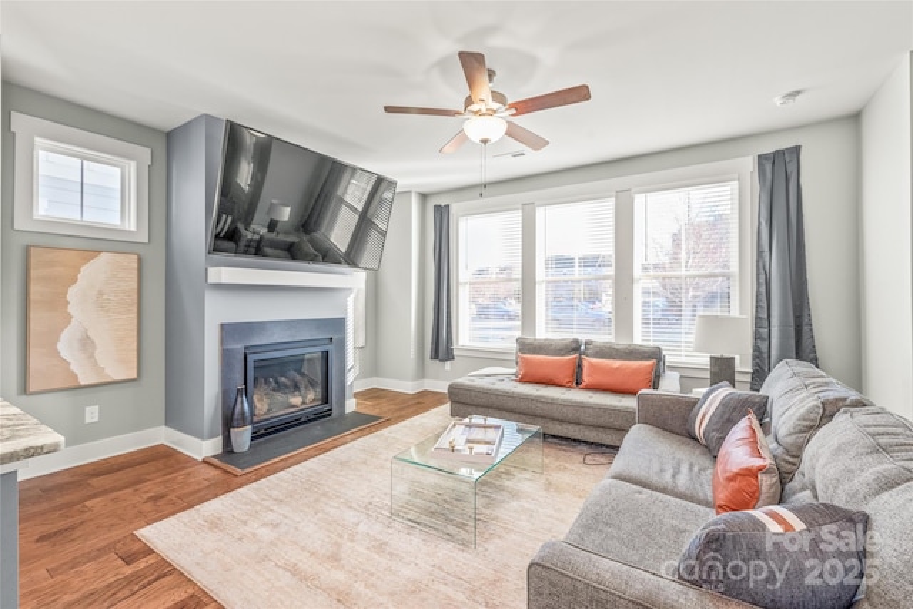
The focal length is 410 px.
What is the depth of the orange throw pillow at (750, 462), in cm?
137.5
